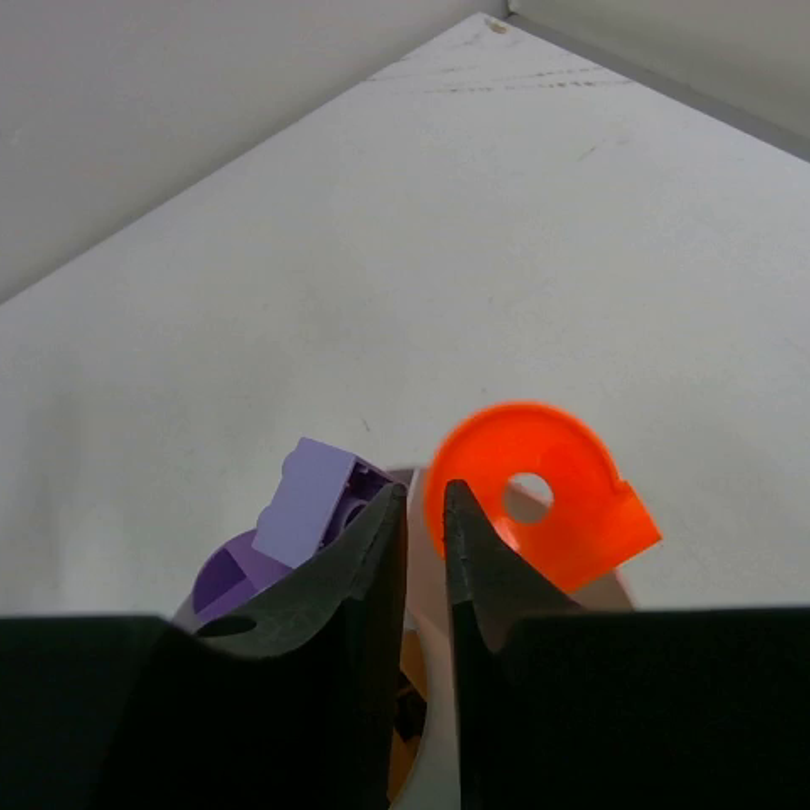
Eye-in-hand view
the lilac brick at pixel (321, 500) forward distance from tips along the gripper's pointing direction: 0.9 centimeters
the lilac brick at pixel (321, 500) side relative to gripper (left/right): left
